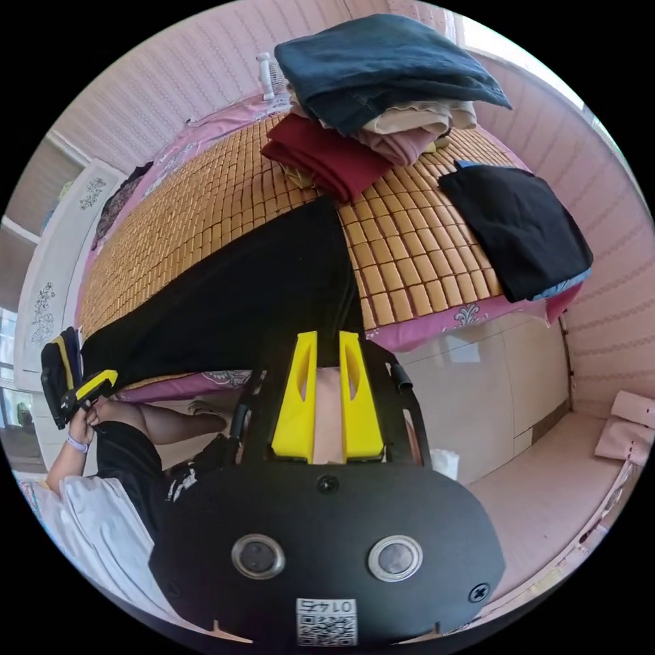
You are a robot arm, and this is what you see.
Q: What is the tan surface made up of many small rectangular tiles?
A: It is a tiled sleeping mat, the kind often made of bamboo.
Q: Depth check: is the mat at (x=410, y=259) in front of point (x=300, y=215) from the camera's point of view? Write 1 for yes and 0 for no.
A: 1
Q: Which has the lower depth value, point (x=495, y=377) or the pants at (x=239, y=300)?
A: pants at (x=239, y=300)
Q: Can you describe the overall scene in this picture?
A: A fisheye view shows a bedroom with pink striped walls, where a black gripper with yellow jaws faces a bed. Folded clothes are piled on the bed, and a black garment is spread out across it. At the left, a person in a white top and black shorts is holding another yellow-and-black gripper.
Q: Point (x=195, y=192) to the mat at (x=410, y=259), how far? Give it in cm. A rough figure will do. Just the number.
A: 67
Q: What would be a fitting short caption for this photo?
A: Folding laundry on a bed
